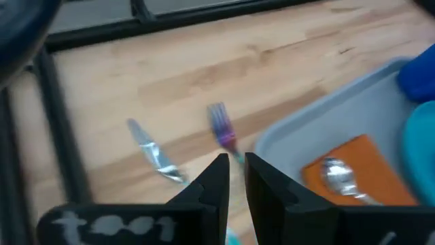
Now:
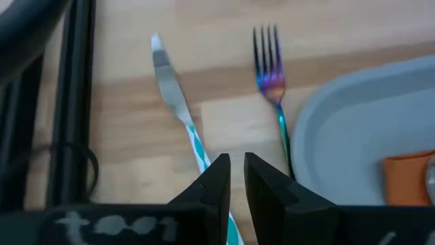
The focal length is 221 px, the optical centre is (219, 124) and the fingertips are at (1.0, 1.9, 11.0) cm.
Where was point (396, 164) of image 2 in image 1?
[307, 171]
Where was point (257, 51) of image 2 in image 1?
[214, 119]
